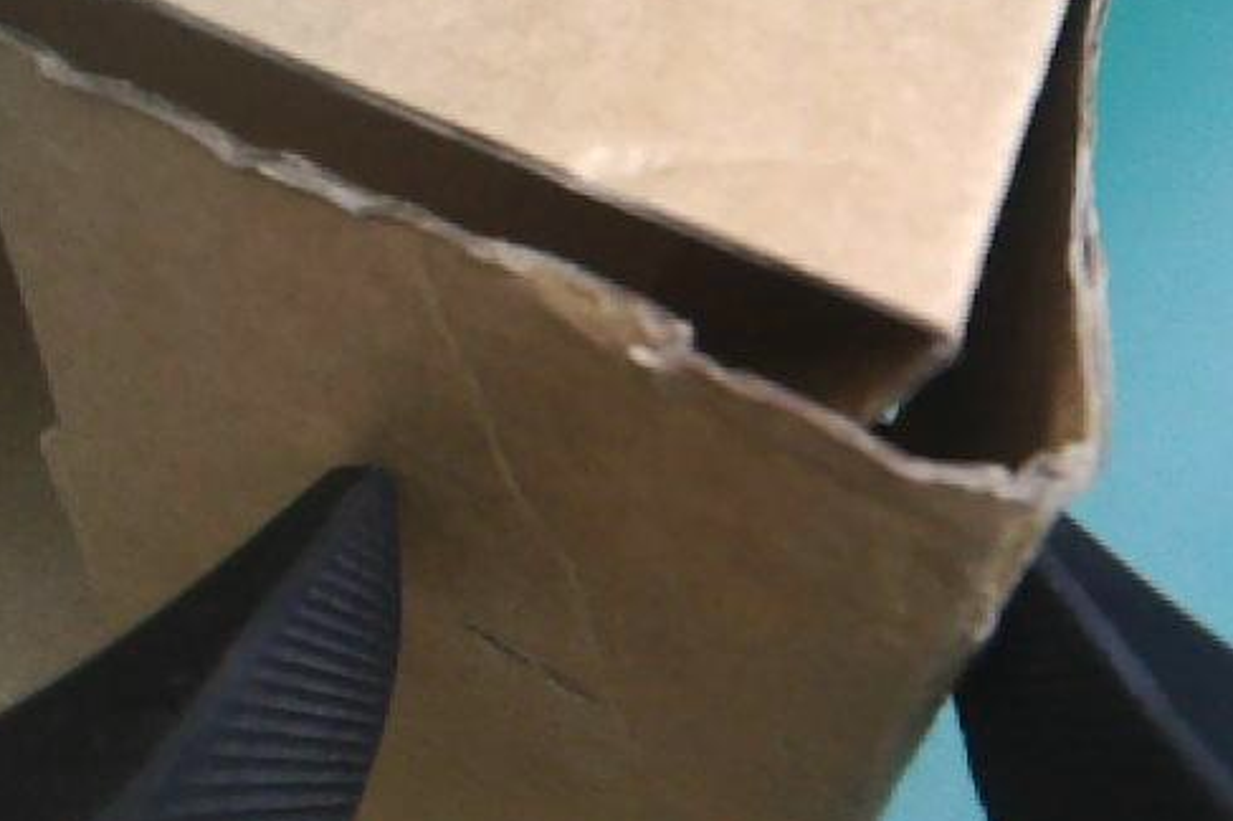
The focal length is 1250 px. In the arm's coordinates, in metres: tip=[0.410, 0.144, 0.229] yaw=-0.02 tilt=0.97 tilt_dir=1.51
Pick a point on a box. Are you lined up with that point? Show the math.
Box: at (540, 97)
Where the gripper would land, going straight down: (677, 559)
Offset right in the image ≈ -0.014 m
Offset up in the image ≈ 0.022 m
Image right, in the arm's axes = (cos(yaw), sin(yaw)) = (cos(-0.02), sin(-0.02)) = (1.000, -0.020)
Image up, in the arm's axes = (-sin(yaw), cos(yaw)) = (0.020, 1.000)
Move = offset right * image right + offset up * image up = -0.014 * (1.000, -0.020) + 0.022 * (0.020, 1.000) = (-0.014, 0.022) m
Goal = tip + move = (0.410, 0.144) + (-0.014, 0.022) = (0.396, 0.166) m
Distance to move = sqrt((-0.014)^2 + 0.022^2) = 0.026 m
Lined up (within 0.02 m)? 0.026 >= 0.02, so no
